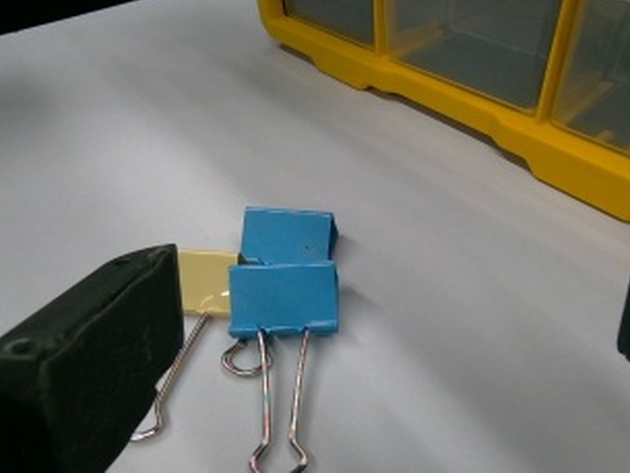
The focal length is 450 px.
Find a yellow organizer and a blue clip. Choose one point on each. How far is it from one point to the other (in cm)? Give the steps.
Yellow organizer: at (618, 75), depth ≈ 19.0 cm
Blue clip: at (290, 236), depth ≈ 20.1 cm
Difference across the image ≈ 15.7 cm
Depth difference = 20.1 - 19.0 = 1.1 cm
Straight-line distance = sqrt(difference across the image^2 + depth difference^2) = sqrt(15.7^2 + 1.1^2) = 15.7 cm
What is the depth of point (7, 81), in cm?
38.8
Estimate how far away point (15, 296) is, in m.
0.211
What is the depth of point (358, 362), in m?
0.171
